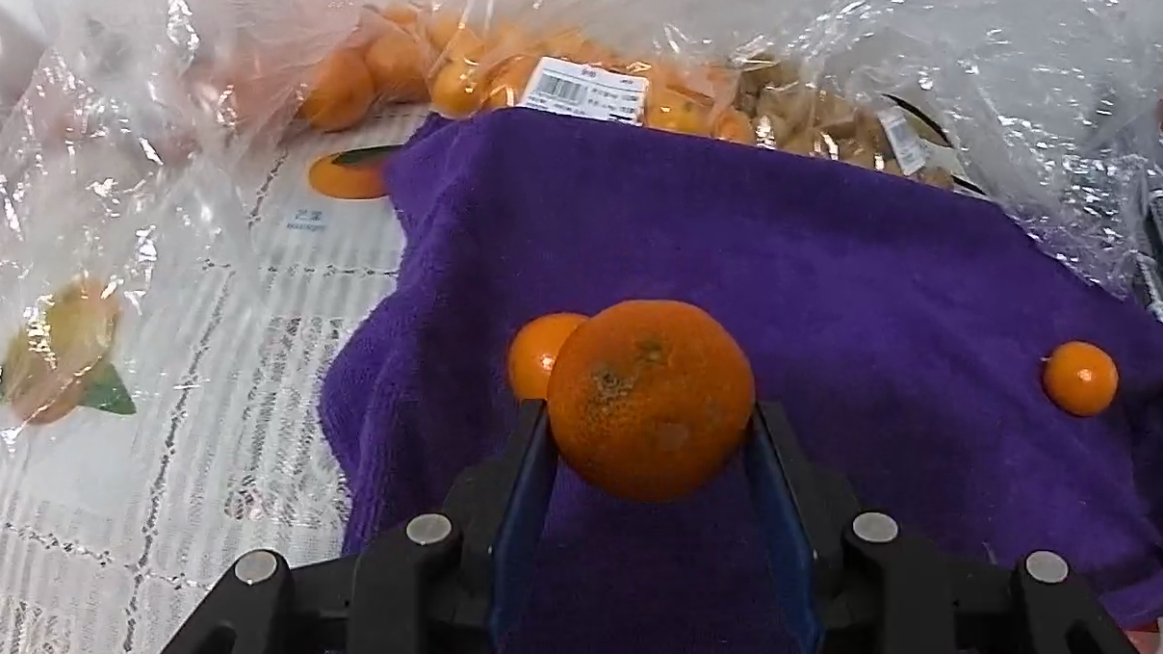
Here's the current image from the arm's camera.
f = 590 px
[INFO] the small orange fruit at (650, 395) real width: 39 millimeters
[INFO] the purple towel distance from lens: 237 millimeters
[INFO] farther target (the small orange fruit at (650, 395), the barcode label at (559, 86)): the barcode label
